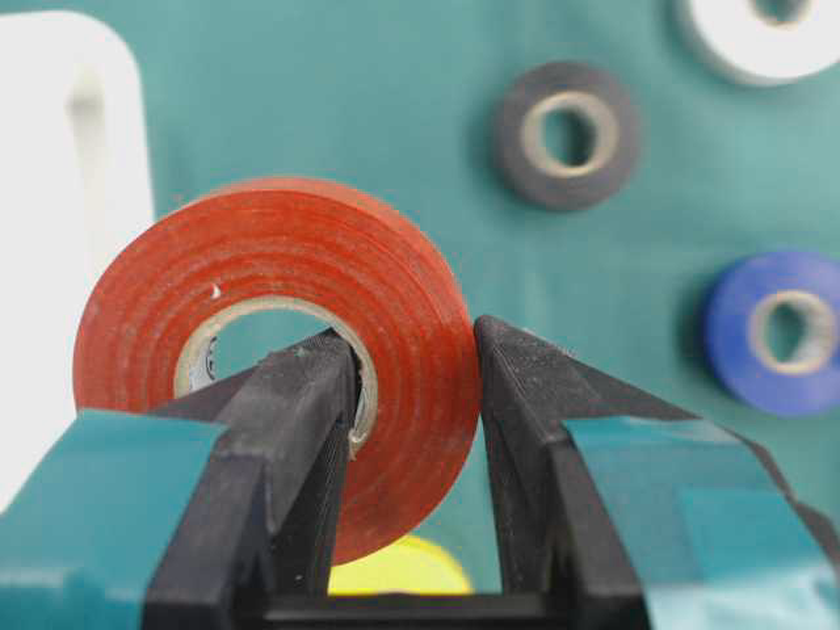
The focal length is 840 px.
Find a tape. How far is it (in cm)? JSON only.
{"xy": [582, 91], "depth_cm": 37.4}
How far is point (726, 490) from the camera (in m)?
0.084
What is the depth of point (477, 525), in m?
0.392
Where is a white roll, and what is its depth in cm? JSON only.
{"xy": [756, 49], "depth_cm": 37.9}
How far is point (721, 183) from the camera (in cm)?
39.5
